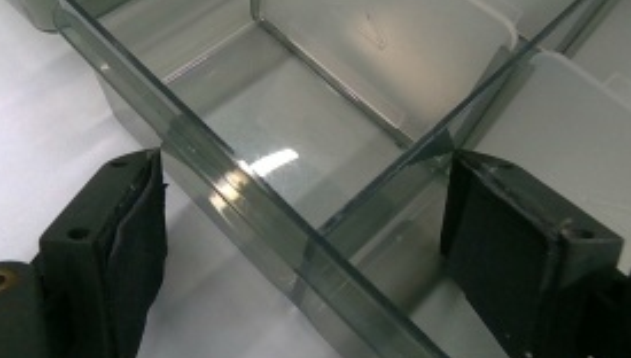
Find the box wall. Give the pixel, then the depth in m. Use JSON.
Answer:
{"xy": [248, 198], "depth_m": 0.070}

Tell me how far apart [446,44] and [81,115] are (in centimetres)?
8.4

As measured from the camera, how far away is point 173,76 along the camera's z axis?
0.12 meters

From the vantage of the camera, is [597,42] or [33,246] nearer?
[33,246]

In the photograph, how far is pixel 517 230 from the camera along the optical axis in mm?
71

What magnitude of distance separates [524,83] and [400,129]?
3.7 centimetres

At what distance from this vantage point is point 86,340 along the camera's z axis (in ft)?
0.20

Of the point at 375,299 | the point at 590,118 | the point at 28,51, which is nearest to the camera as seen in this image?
the point at 375,299

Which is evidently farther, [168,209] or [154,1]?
[154,1]

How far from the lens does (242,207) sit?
0.07 meters

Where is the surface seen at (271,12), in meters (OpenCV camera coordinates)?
(-0.011, -0.042, 0.127)

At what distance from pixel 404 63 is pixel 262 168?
0.127 ft

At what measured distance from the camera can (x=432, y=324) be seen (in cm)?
10.2

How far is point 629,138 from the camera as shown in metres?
0.08

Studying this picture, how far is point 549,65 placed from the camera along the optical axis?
0.267ft

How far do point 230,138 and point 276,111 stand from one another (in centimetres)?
1.4

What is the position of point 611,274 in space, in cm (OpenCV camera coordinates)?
(3.7, 1.2, 6.5)

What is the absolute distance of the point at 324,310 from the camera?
0.09 meters
